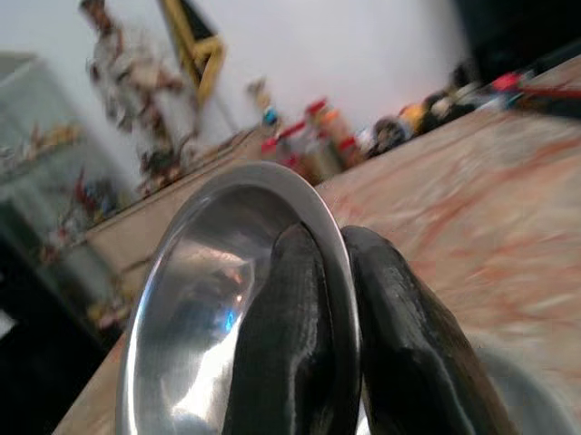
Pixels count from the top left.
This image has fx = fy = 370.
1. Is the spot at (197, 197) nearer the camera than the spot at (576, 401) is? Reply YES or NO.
YES
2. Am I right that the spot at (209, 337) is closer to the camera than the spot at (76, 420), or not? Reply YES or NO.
YES
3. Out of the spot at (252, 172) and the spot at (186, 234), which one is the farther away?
the spot at (186, 234)
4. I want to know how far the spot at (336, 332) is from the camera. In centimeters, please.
7.0 cm
